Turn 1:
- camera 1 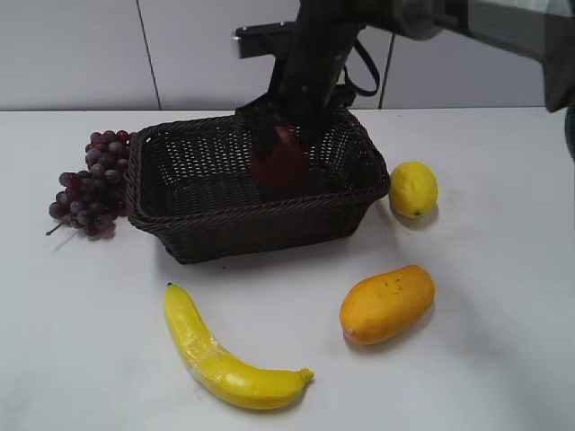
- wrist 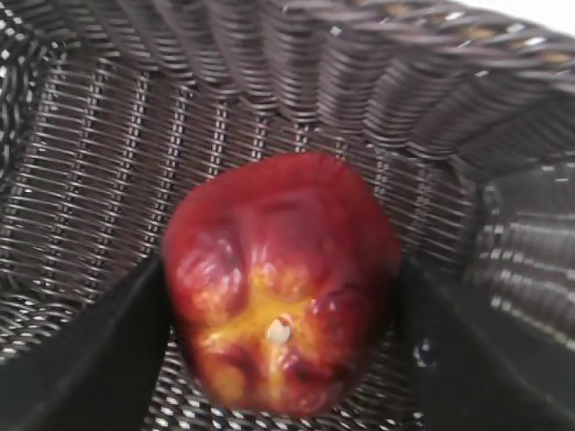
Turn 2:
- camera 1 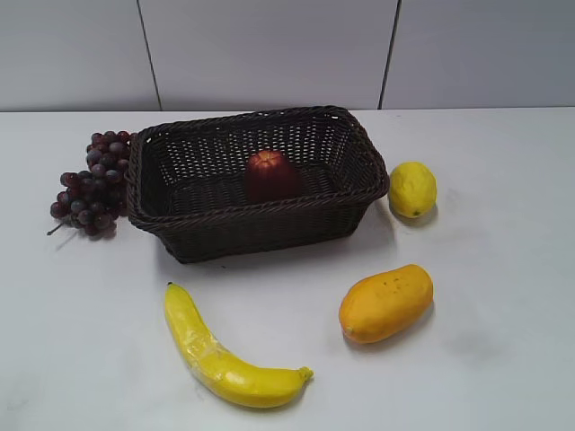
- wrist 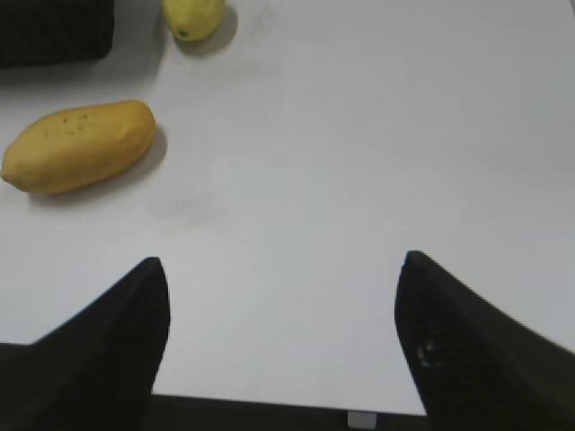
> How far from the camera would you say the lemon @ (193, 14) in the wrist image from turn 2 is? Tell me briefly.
Maybe 40.5 cm.
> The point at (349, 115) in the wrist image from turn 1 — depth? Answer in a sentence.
The camera is 17.6 cm from the point at (349, 115) in the wrist image from turn 1.
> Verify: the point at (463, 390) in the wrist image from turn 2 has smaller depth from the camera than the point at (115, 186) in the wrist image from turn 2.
Yes.
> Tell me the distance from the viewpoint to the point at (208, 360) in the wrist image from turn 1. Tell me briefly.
About 9.7 cm.
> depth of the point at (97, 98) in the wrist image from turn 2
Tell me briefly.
Looks like 41.4 cm.
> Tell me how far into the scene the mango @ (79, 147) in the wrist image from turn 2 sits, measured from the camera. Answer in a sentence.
The camera is 33.4 cm from the mango @ (79, 147) in the wrist image from turn 2.
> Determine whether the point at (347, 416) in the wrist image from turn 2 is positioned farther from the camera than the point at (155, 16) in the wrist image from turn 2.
No.
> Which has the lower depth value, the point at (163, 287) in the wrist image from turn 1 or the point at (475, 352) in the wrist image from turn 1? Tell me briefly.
the point at (475, 352) in the wrist image from turn 1
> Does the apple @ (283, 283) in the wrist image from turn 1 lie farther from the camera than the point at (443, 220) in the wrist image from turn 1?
No.
